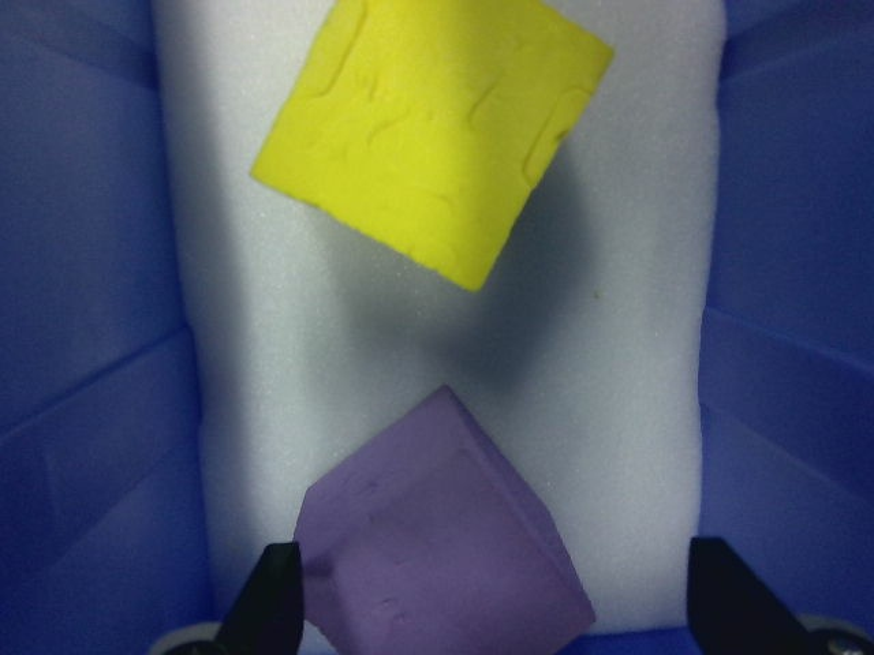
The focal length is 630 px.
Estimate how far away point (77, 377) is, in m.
0.143
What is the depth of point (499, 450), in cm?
21.1
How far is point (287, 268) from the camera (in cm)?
20.2
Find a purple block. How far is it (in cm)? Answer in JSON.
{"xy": [434, 553], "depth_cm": 15.8}
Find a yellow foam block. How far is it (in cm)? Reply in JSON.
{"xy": [424, 122], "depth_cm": 13.7}
